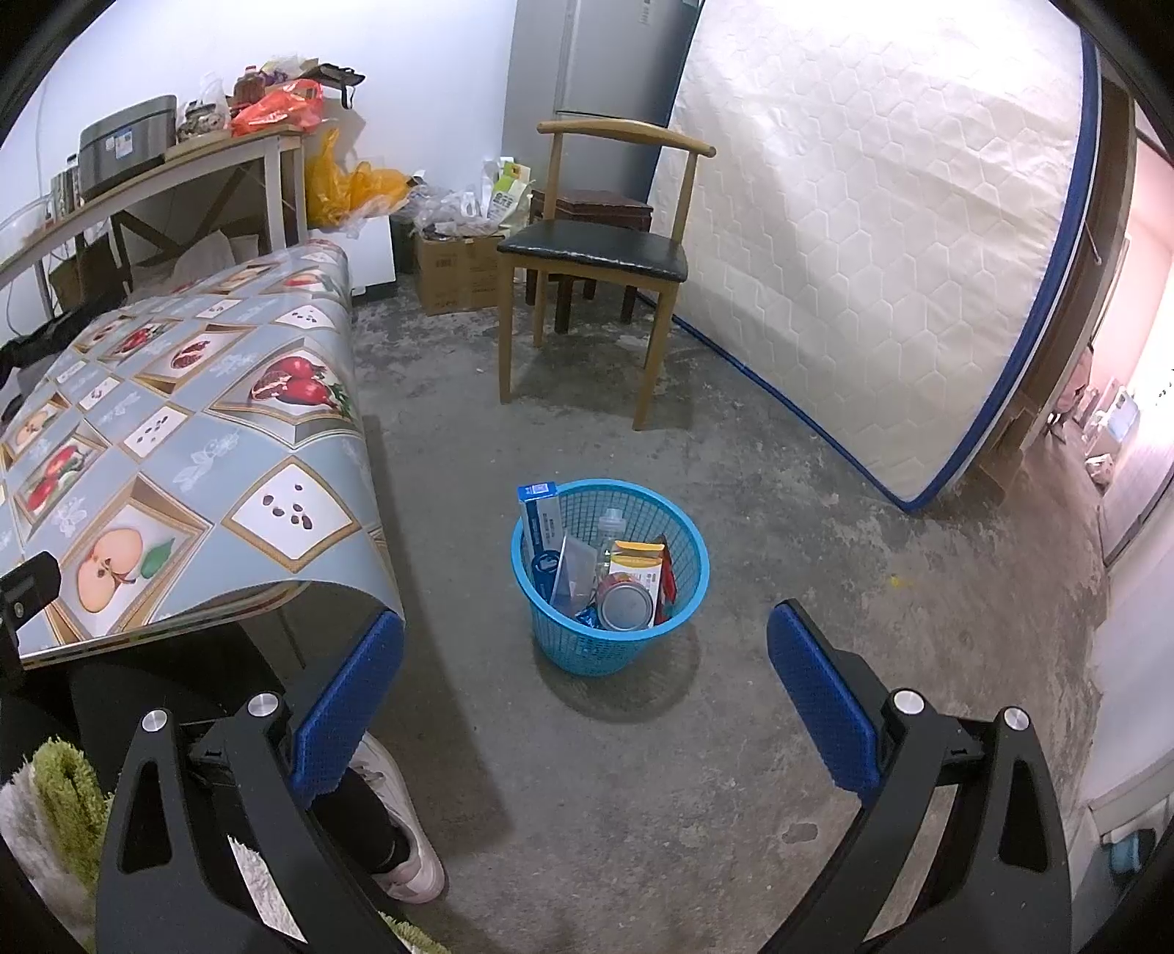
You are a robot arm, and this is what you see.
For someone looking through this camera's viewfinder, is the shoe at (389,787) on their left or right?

Left.

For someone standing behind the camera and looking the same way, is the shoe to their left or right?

Left.

